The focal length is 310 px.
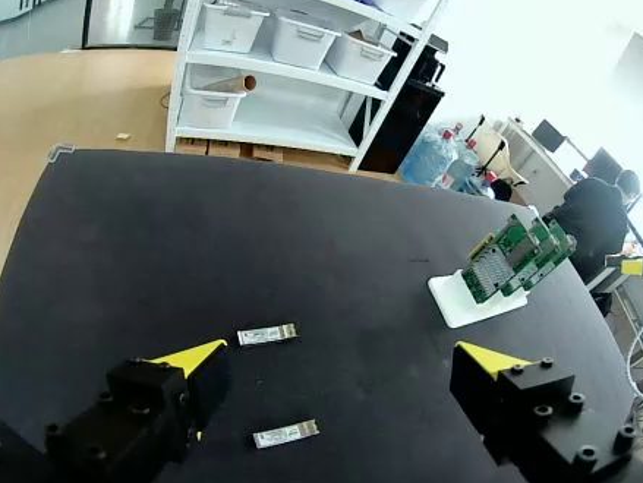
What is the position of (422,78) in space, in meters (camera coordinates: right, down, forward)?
(0.625, -1.028, 1.669)

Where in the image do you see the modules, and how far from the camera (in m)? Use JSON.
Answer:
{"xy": [286, 435], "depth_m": 0.218}

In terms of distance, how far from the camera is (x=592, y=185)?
54.37 inches

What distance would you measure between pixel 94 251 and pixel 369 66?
1.53 meters

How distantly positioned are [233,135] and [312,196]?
1.21 metres

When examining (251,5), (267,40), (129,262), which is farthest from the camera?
(267,40)

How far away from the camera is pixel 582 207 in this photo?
4.751 ft

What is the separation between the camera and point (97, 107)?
146.3cm

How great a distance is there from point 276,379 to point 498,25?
8.959 feet

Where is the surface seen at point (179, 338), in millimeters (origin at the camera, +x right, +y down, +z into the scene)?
(-126, 86, 243)

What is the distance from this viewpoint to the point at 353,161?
1901 millimetres

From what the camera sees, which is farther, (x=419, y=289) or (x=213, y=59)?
(x=213, y=59)

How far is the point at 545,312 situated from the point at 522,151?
10.783ft

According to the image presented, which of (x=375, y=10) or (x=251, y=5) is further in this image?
(x=375, y=10)

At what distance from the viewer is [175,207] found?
0.33 m

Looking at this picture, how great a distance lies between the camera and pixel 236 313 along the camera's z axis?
28.3cm

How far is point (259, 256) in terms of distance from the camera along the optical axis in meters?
0.34

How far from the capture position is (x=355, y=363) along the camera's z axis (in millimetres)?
294
